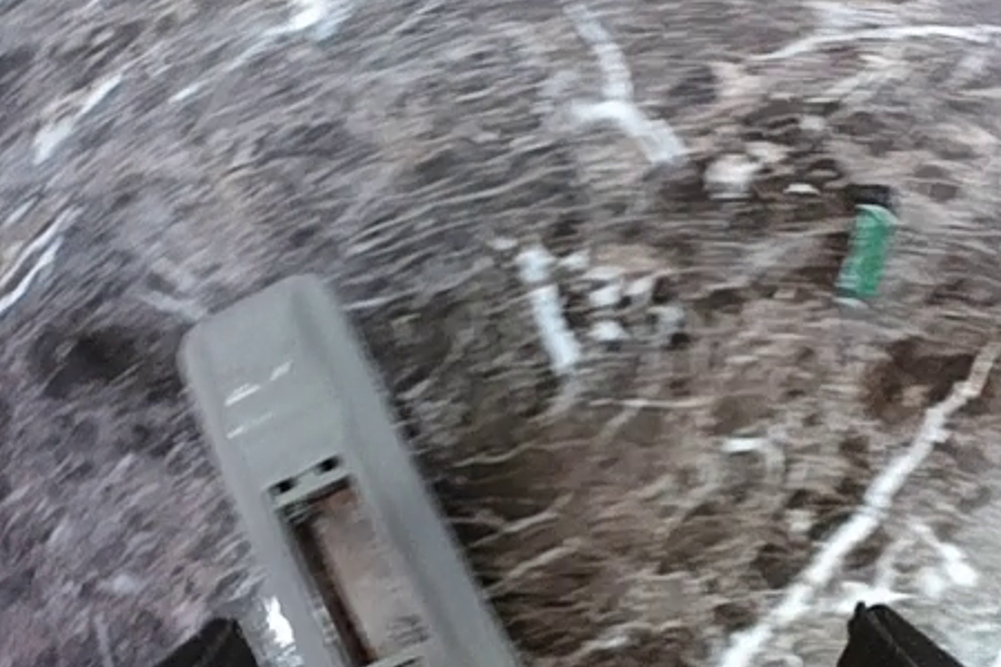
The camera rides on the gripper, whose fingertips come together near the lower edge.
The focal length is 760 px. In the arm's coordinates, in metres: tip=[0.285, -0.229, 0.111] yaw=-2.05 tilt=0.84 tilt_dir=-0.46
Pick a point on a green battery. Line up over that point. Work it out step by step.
Green battery: at (873, 232)
Spot straight below the gripper: (560, 623)
Error right in the picture ~ 0.095 m
Error up in the picture ~ 0.103 m
Picture right, in the arm's axes = (cos(yaw), sin(yaw)) = (cos(-2.05), sin(-2.05)) = (-0.461, -0.887)
Picture up, in the arm's axes = (-sin(yaw), cos(yaw)) = (0.887, -0.461)
Move = error right * picture right + error up * picture up = 0.095 * (-0.461, -0.887) + 0.103 * (0.887, -0.461) = (0.048, -0.132) m
Goal = tip + move = (0.285, -0.229) + (0.048, -0.132) = (0.333, -0.361) m
Length of the move = sqrt(0.048**2 + (-0.132)**2) = 0.140 m
Lined up already (within 0.02 m)? 0.140 >= 0.02, so no
